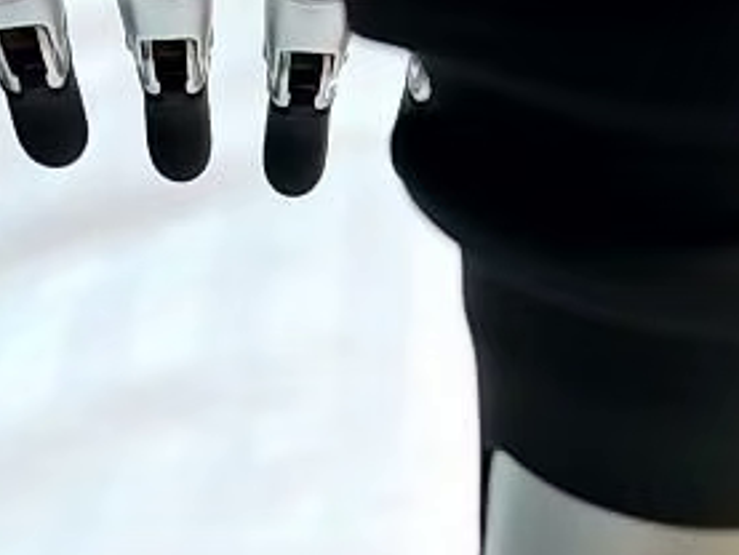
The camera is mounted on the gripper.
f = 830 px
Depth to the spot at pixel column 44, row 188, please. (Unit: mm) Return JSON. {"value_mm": 363}
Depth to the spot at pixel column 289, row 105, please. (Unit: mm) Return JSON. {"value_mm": 168}
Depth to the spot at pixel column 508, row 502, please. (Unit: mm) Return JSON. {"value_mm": 75}
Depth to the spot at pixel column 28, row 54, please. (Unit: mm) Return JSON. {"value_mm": 148}
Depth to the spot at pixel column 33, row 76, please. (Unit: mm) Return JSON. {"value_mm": 152}
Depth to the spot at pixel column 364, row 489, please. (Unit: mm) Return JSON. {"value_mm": 296}
